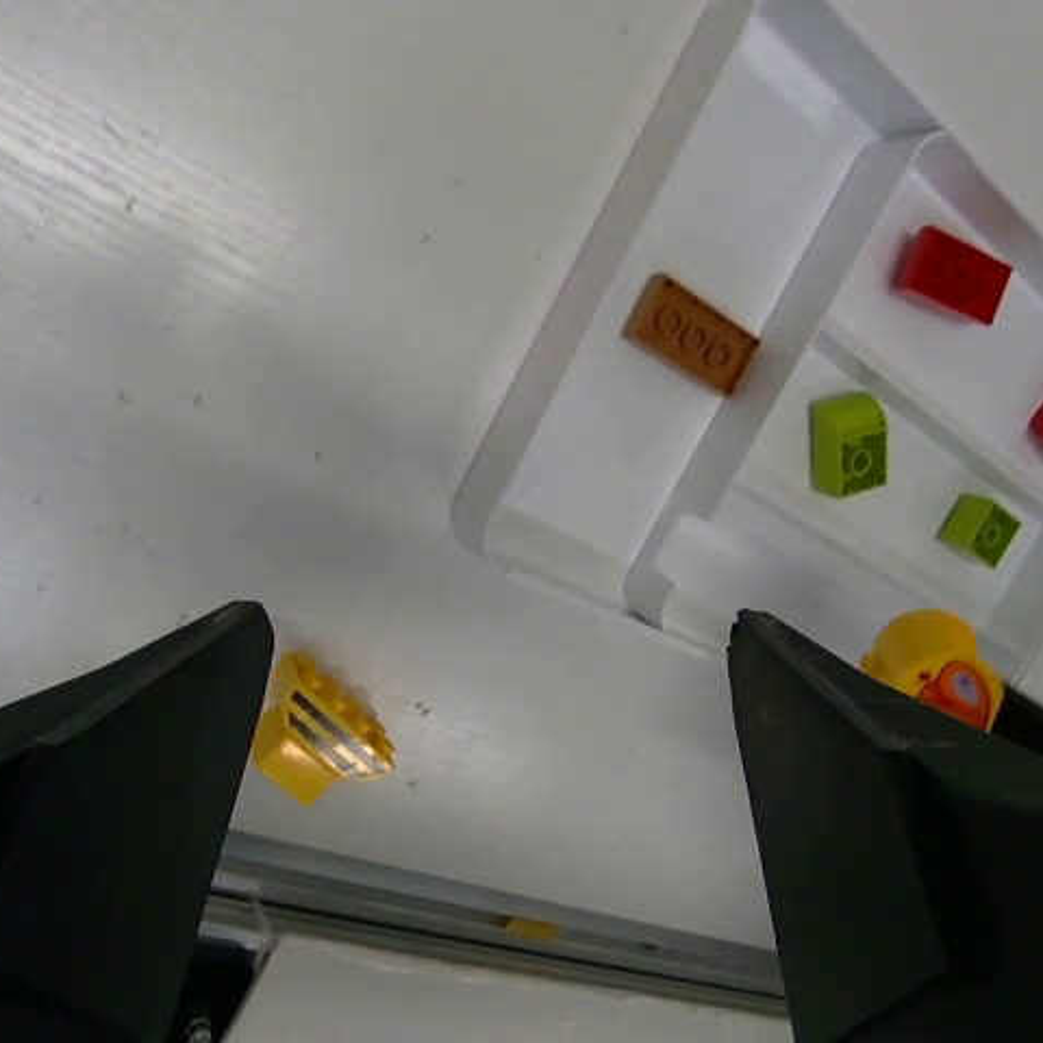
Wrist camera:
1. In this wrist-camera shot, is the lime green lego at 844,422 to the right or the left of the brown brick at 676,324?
right
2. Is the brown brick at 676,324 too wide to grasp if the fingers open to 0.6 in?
yes
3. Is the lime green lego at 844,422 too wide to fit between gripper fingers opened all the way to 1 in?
yes
